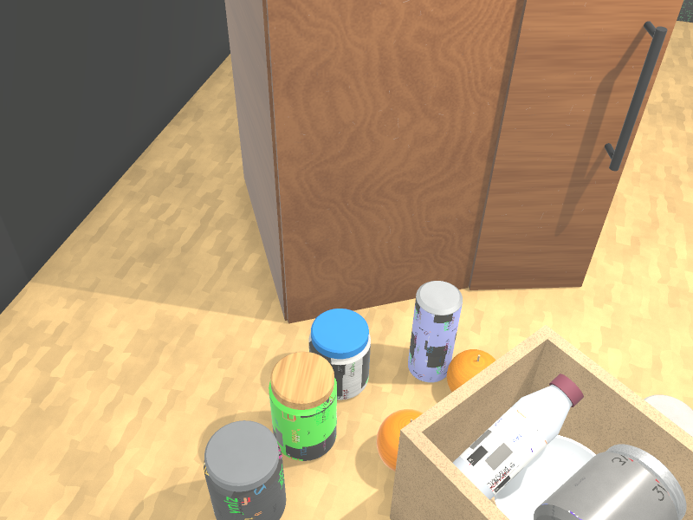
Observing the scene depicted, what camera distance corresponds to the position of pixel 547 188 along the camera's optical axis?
2.833 ft

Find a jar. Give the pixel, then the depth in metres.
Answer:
(245,472), 0.664 metres

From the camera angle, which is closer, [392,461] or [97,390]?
[392,461]

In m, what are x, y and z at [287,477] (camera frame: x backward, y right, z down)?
(-0.778, -0.066, 0.241)

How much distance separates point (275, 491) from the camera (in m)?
0.69

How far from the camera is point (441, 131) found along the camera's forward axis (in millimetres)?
787

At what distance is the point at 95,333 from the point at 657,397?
0.68 m

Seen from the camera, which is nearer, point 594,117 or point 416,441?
point 416,441

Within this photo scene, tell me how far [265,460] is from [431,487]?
0.527ft

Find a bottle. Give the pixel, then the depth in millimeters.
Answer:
[518, 436], 630 millimeters

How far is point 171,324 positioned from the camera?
0.94 metres

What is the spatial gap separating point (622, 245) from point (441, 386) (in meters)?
0.40

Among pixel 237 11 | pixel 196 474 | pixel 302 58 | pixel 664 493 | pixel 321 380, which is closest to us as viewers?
pixel 664 493

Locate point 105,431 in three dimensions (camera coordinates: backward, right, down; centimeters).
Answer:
(-81.7, -28.0, 19.9)

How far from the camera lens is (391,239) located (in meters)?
0.88

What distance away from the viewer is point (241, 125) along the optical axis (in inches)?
41.26

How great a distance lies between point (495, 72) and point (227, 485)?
1.647ft

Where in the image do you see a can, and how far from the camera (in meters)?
(434, 330), 0.800 meters

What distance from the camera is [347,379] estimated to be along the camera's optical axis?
2.687ft

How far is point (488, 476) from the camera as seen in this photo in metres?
0.62
